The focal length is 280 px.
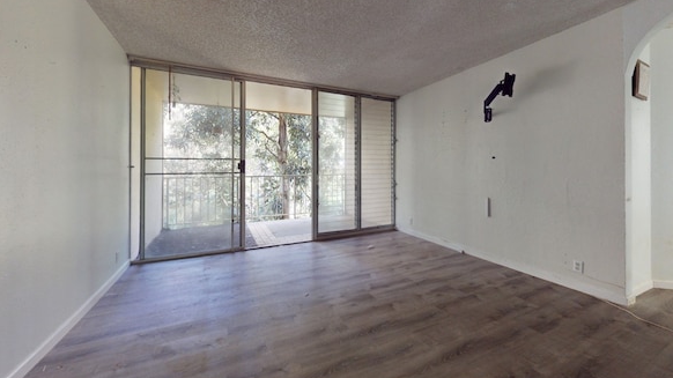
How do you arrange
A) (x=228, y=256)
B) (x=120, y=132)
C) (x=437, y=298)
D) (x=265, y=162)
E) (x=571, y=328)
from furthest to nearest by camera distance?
(x=265, y=162) → (x=228, y=256) → (x=120, y=132) → (x=437, y=298) → (x=571, y=328)

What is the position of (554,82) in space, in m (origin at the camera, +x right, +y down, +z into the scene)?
(2.14, -1.04, 2.62)

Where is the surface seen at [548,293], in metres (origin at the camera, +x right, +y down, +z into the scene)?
(1.91, 0.94, 2.39)

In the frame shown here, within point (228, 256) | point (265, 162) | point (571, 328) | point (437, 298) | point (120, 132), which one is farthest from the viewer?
point (265, 162)

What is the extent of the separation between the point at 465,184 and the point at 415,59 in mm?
1713

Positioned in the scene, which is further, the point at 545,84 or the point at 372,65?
the point at 372,65

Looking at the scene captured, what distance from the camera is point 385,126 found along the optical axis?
4.99 metres

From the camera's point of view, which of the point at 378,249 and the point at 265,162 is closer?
the point at 378,249

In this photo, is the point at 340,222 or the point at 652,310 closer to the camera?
the point at 652,310

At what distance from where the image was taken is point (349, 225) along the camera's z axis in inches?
186

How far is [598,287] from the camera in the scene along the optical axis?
228 cm

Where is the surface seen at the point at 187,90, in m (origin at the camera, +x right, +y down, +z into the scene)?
(-1.86, -1.23, 3.59)

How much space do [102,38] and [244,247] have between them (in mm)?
2662

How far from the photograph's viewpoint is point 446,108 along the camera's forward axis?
393cm

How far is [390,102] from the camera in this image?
5.00m

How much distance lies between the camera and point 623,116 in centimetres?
213

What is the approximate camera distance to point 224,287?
267 cm

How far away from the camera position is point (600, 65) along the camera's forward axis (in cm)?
228

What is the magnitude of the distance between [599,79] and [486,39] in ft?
3.41

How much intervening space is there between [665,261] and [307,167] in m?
6.42

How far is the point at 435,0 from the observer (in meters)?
2.11

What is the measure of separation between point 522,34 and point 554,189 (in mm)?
1534

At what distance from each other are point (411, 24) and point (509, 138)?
1.67 m
